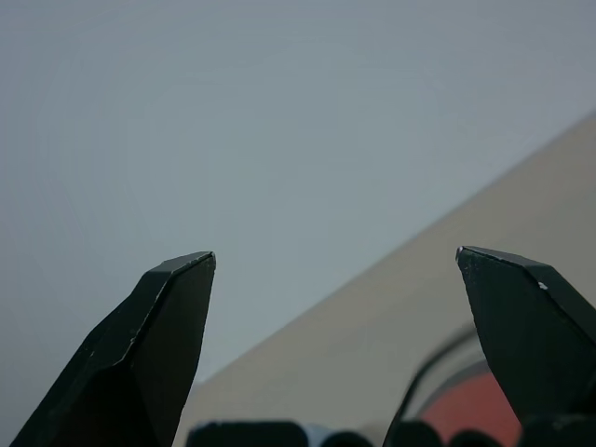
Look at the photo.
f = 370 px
Prompt: In this picture, how far from the camera is the spot at (239, 175)? Round it. Don't use digits.
Response: Sixty-three centimetres

Prompt: i need the depth for the spot at (397, 136)
Round it. Don't use digits.
Response: Fifty-seven centimetres

Prompt: what depth is the spot at (268, 213) at
Round it. Don't use digits.
Response: Sixty-six centimetres

Prompt: closer to camera: the spot at (501, 321) or the spot at (321, 115)?
Response: The spot at (501, 321)

Prompt: Next: the spot at (571, 379) or the spot at (375, 92), which is closer to the camera?
Response: The spot at (571, 379)

Prompt: How far apart, point to point, are the spot at (501, 321) and the spot at (375, 92)? Round it. Don't use digits.
Response: Fifty-two centimetres

Prompt: distance from the spot at (571, 379) to the spot at (239, 175)? Round it. Don't use digits.
Response: Fifty-nine centimetres

